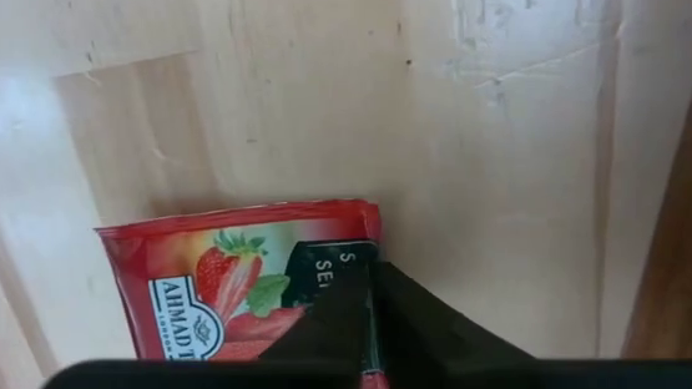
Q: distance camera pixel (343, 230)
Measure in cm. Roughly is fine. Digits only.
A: 9
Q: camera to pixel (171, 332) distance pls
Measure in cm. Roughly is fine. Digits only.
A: 9
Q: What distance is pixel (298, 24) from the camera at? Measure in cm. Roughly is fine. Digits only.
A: 7
